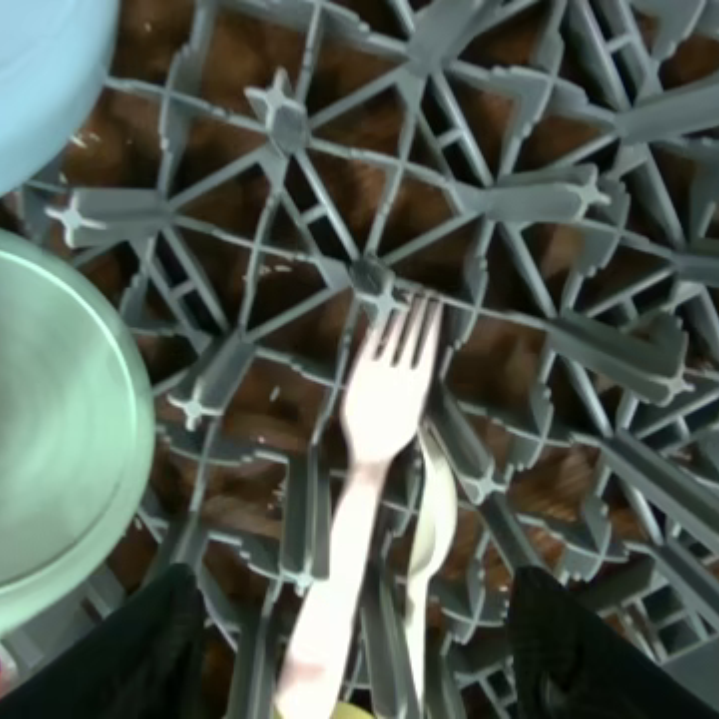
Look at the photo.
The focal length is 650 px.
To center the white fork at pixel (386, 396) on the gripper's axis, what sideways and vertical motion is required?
0.4 inches right, then 1.3 inches down.
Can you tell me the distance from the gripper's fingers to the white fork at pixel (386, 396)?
About 5.0 inches.
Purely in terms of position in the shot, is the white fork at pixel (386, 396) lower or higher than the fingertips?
Higher.
